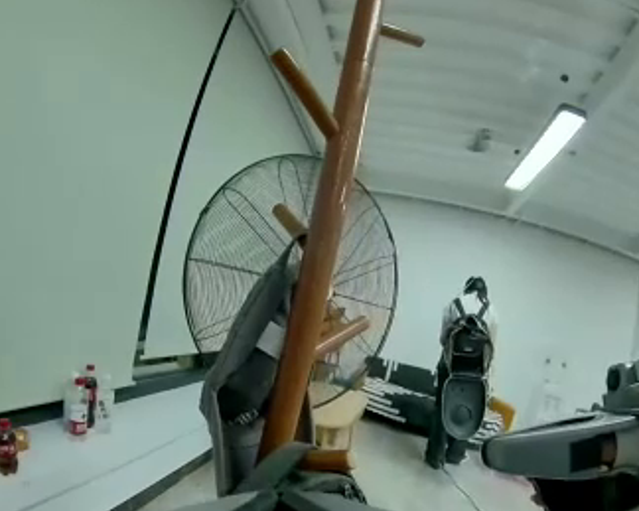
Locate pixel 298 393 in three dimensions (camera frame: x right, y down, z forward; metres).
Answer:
(-0.017, 0.129, 0.260)

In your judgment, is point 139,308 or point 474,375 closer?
point 139,308

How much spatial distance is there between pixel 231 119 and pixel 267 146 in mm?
457

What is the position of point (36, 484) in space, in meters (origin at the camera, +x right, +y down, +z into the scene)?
(-0.757, 0.556, 0.412)

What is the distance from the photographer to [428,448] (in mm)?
1947

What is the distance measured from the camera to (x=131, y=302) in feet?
3.427

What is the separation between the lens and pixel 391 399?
107.28 inches

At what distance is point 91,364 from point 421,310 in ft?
11.011

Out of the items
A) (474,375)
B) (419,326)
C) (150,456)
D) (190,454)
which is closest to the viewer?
(150,456)

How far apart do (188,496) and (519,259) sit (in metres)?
4.119

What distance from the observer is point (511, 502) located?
1.499 m

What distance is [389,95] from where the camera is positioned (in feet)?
8.827

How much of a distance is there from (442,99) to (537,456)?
2.971m

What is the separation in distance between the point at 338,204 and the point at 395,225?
12.115 ft

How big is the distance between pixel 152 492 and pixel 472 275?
3782 mm

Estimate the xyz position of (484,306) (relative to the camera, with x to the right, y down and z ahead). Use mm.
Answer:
(1094, 287, 1880)

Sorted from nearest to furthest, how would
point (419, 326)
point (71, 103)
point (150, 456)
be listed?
point (71, 103)
point (150, 456)
point (419, 326)

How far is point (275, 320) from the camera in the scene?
0.291 m

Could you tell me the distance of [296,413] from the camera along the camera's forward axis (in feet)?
0.846

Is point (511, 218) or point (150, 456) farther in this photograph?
point (511, 218)

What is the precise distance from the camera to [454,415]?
1.826 meters

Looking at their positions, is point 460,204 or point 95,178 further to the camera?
point 460,204

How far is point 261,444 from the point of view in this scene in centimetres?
25.1
